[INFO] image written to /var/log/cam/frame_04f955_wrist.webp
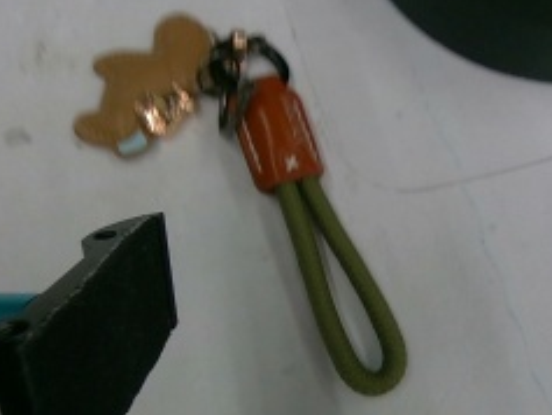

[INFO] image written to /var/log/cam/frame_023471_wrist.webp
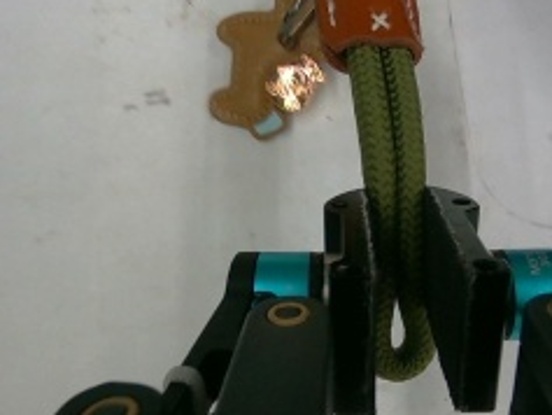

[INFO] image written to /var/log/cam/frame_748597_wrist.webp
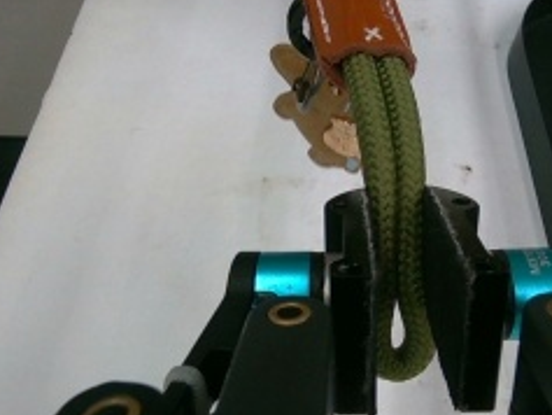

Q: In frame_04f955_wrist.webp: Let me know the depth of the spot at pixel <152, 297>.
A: 9.3 cm
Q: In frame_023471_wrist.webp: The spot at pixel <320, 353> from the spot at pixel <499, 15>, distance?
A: 14.1 cm
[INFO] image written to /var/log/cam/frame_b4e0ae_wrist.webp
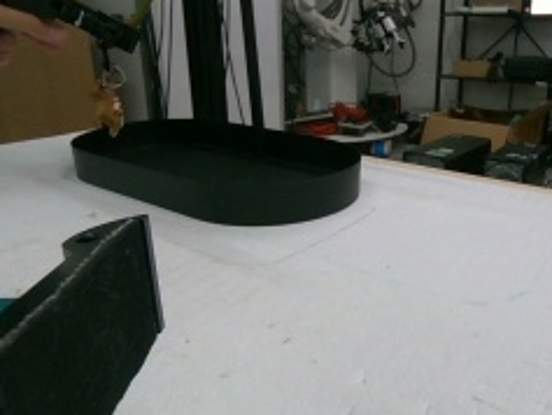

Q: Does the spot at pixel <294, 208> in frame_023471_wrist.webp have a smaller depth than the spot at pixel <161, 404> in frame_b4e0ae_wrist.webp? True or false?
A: true
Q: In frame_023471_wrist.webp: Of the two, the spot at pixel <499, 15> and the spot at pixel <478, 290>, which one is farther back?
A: the spot at pixel <499, 15>
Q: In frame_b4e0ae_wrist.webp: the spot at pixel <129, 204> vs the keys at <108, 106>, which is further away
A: the keys at <108, 106>
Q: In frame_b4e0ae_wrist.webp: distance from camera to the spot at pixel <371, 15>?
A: 302.6 cm
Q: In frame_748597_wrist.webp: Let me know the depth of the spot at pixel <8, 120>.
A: 116.8 cm
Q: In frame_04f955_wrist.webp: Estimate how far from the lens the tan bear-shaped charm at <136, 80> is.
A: 18.2 cm
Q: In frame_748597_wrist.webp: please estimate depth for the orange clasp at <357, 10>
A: 10.0 cm
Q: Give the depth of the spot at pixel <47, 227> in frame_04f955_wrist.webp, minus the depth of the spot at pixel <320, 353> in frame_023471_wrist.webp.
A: 10.9 cm
